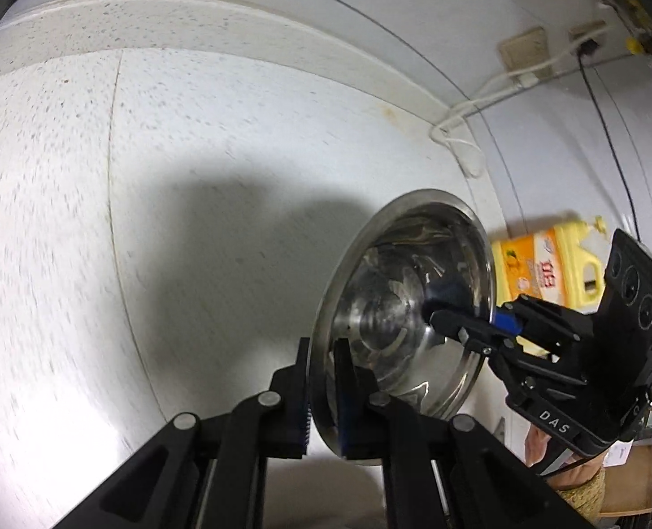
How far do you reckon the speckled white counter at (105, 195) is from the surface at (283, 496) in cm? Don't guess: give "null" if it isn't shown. 23.4 centimeters
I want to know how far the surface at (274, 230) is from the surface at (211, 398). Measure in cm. 12.0 centimeters
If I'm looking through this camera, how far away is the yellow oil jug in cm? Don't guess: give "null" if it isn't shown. 35.0 centimeters
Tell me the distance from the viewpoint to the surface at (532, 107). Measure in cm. 34.6 centimeters
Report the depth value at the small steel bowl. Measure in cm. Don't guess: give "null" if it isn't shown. 17.4 centimeters
